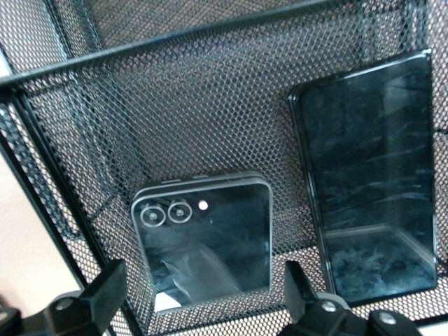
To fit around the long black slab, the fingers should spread 71 millimeters.
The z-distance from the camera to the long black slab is 152 millimeters.
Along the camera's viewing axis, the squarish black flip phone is 160 millimeters out.
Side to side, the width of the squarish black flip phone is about 79 millimeters.
